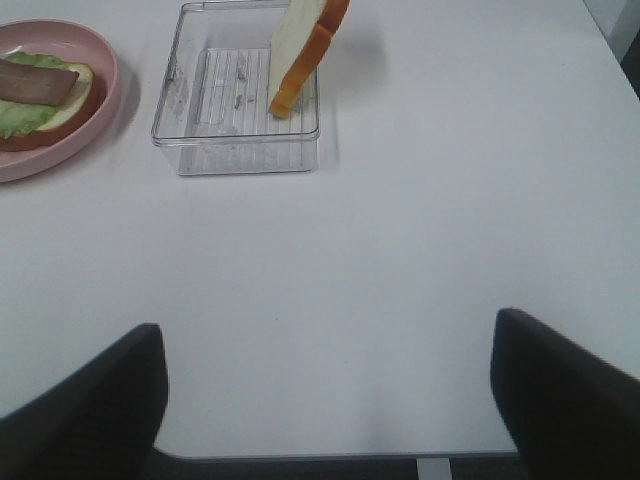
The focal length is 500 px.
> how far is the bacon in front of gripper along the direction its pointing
about 14.5 inches
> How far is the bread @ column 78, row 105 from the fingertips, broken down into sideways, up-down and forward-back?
left 8.2 inches, up 0.4 inches, forward 14.2 inches
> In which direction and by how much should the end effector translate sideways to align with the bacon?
left 10.0 inches
